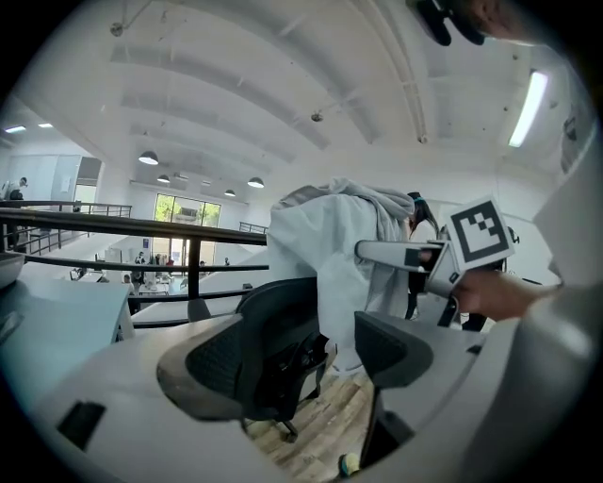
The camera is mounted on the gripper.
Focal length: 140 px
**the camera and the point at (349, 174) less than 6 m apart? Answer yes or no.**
Yes

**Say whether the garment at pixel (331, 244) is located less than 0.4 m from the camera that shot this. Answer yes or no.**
Yes

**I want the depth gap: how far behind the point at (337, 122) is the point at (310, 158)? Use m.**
Roughly 1.63 m

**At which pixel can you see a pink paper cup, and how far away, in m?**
Not in frame

